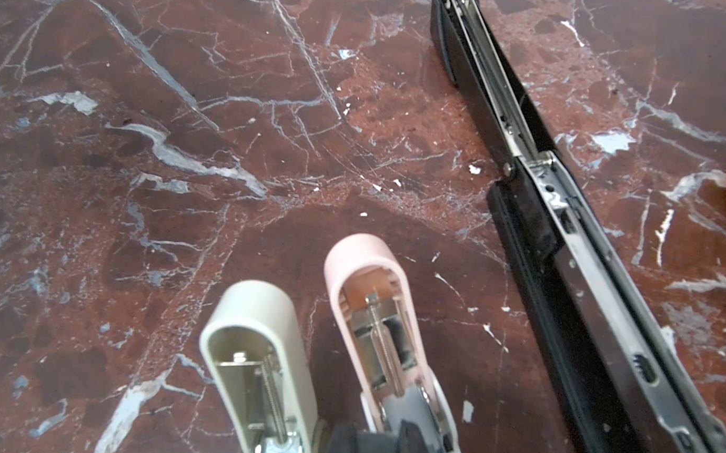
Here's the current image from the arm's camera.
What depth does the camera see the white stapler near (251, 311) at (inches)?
3.6 inches from the camera.
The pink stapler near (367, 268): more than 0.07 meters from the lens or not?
Yes
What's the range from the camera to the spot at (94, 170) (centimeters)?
That's 21.8 centimeters.
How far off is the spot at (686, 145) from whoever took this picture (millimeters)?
Roughly 188 millimeters.
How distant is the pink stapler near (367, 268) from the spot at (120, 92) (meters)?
Roughly 0.249 meters.
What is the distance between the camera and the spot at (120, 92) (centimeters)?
Looks like 25.2 centimeters.
